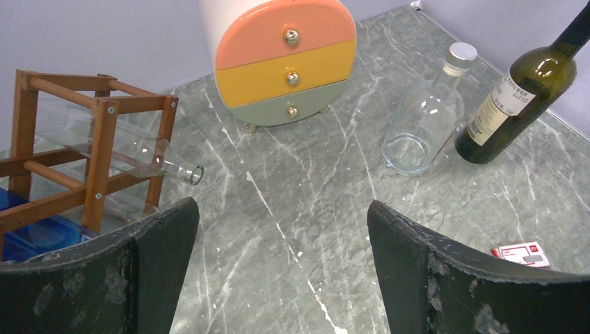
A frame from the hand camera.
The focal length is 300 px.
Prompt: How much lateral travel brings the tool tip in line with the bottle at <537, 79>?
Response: 324 mm to the right.

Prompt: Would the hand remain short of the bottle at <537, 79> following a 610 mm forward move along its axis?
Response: Nope.

